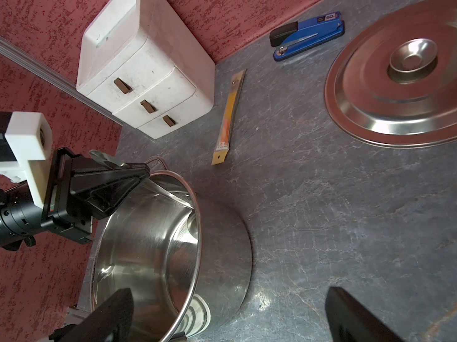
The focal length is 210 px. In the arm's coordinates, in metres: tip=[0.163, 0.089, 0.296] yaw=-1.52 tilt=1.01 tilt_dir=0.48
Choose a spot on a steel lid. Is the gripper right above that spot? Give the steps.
Steel lid: pixel (448, 106)
Where the gripper would land: (333, 289)
Gap right in the image: about 0.192 m
Gap up in the image: about 0.225 m
Image right, in the arm's axes = (cos(yaw), sin(yaw)) = (cos(-1.52), sin(-1.52)) = (0.051, -0.999)
Image up, in the arm's axes = (-sin(yaw), cos(yaw)) = (0.999, 0.051)
Move = gap right * image right + gap up * image up = 0.192 * (0.051, -0.999) + 0.225 * (0.999, 0.051) = (0.235, -0.180) m
Target = tip + move = (0.163, 0.089) + (0.235, -0.180) = (0.398, -0.091) m
Length of the move = sqrt(0.235^2 + (-0.180)^2) = 0.296 m
Lined up (within 0.02 m)? 0.296 >= 0.02, so no
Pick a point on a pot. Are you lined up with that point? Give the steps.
Pot: pixel (158, 241)
Where the gripper would land: (333, 289)
Gap right in the image: about -0.357 m
Gap up in the image: about 0.089 m
Image right, in the arm's axes = (cos(yaw), sin(yaw)) = (cos(-1.52), sin(-1.52)) = (0.051, -0.999)
Image up, in the arm's axes = (-sin(yaw), cos(yaw)) = (0.999, 0.051)
Move = gap right * image right + gap up * image up = -0.357 * (0.051, -0.999) + 0.089 * (0.999, 0.051) = (0.071, 0.361) m
Target = tip + move = (0.163, 0.089) + (0.071, 0.361) = (0.234, 0.450) m
Length of the move = sqrt(0.071^2 + 0.361^2) = 0.368 m
Lined up (within 0.02 m)? 0.368 >= 0.02, so no
